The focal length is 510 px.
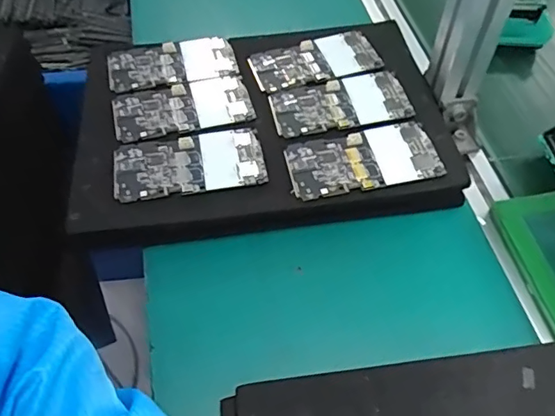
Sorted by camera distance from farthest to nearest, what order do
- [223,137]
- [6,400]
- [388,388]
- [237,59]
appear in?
1. [237,59]
2. [223,137]
3. [388,388]
4. [6,400]

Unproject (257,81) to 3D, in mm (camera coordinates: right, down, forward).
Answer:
(-21, -129, 525)

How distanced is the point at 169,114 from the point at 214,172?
0.088 m

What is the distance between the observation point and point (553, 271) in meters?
0.417

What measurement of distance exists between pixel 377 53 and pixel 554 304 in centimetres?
30.2

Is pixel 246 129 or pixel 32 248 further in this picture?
pixel 32 248

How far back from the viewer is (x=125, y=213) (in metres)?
0.429

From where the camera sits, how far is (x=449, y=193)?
1.481 ft

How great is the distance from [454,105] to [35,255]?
670mm

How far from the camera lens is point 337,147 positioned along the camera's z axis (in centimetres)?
47.2

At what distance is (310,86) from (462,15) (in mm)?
154

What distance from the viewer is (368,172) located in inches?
17.77

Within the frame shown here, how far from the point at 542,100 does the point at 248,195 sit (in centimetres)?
40.0

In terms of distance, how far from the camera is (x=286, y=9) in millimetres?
1130

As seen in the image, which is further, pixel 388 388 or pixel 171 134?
pixel 171 134

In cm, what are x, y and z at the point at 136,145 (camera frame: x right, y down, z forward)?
(-13.0, -5.7, 47.0)

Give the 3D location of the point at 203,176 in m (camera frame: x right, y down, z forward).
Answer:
(-0.065, -0.027, 0.452)

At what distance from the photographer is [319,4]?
1079 millimetres

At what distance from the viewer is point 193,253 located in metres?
0.444

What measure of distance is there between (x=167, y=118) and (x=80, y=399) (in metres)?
0.271

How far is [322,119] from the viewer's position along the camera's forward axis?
19.44 inches

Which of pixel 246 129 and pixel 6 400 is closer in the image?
pixel 6 400

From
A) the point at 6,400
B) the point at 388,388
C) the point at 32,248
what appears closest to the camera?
the point at 6,400
